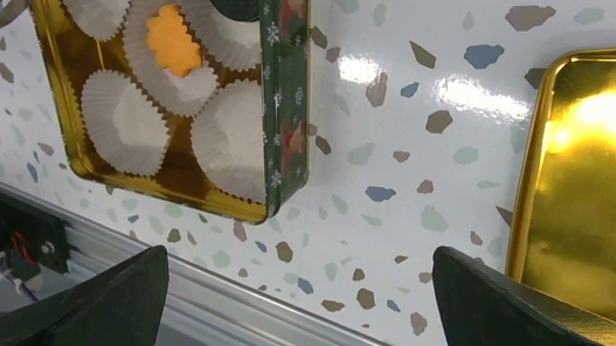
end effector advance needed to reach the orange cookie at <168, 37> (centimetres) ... 18
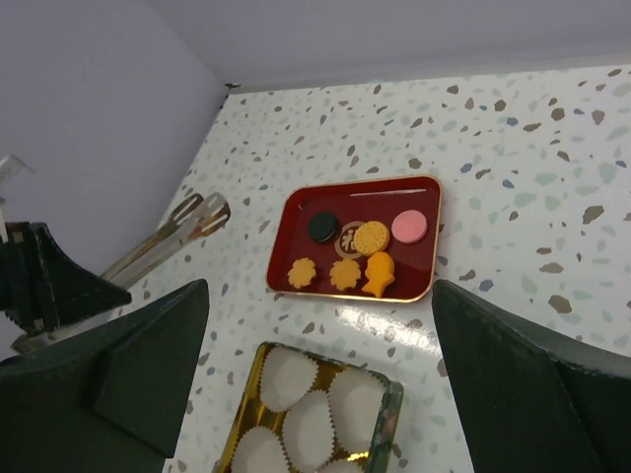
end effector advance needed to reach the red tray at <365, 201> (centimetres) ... 31
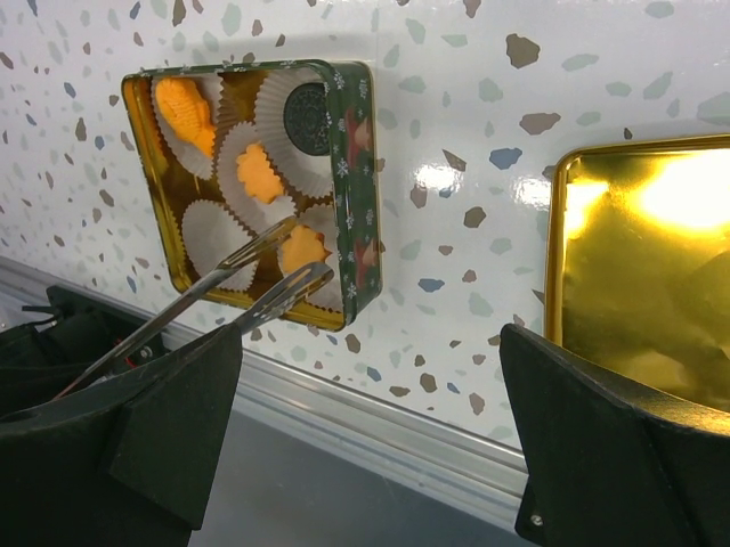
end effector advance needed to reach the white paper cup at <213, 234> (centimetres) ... 18
